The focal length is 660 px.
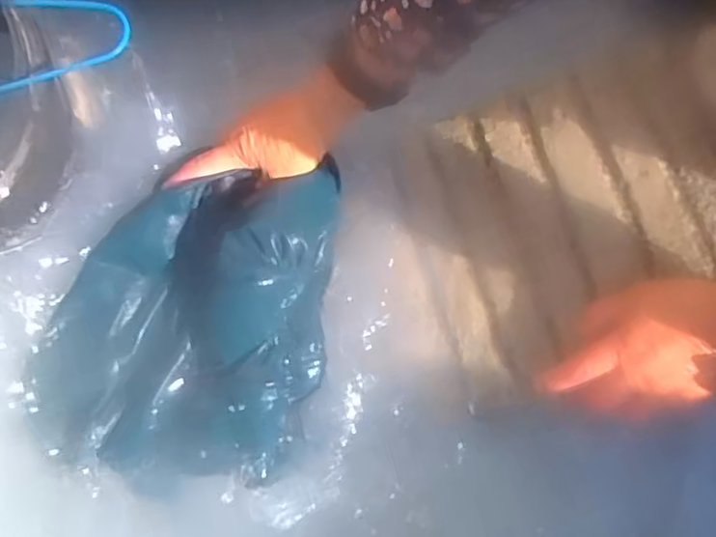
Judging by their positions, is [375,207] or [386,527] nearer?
[386,527]

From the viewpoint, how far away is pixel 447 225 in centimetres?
56.4

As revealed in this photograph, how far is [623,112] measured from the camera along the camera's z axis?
0.550 meters

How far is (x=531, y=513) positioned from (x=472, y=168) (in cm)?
28.6

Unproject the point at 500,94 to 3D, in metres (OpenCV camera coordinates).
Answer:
(0.131, -0.160, 0.603)

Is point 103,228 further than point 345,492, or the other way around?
point 103,228

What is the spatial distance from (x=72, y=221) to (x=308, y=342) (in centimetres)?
23.4

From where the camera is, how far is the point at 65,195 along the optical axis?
574 mm

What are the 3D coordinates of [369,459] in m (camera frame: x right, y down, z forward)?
(0.008, 0.146, 0.503)

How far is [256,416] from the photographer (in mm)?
521

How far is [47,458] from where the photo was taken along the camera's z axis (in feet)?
1.783

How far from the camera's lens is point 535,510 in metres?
0.518

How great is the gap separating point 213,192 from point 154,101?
0.096m

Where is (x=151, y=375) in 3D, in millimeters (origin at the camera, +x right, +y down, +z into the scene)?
(-175, 91, 559)

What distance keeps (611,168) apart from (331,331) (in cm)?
26.5

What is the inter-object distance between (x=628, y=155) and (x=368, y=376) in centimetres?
27.7

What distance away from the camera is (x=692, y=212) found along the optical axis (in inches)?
20.01

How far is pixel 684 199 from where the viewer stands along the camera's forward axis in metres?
0.512

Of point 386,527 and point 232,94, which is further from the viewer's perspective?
point 232,94

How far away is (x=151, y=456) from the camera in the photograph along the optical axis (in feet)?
1.772

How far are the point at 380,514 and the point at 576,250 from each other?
0.261m
